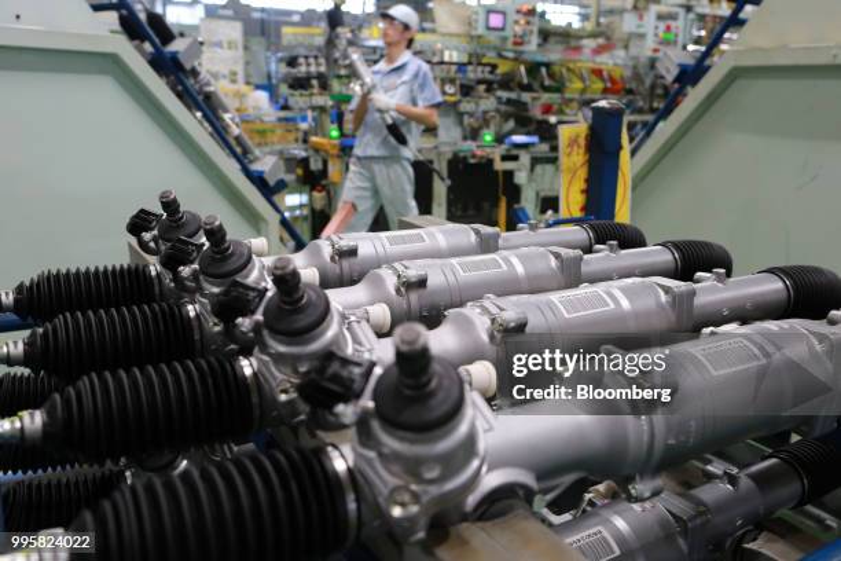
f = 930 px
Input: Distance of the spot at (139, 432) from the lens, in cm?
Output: roughly 72.1 cm
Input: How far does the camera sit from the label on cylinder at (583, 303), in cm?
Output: roughly 90.0 cm
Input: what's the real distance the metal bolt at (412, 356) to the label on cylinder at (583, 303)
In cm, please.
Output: roughly 35.0 cm
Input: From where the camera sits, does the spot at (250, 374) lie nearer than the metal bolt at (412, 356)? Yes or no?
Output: no
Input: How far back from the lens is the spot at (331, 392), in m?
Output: roughly 0.644 m
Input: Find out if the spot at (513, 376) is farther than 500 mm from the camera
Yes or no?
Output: yes
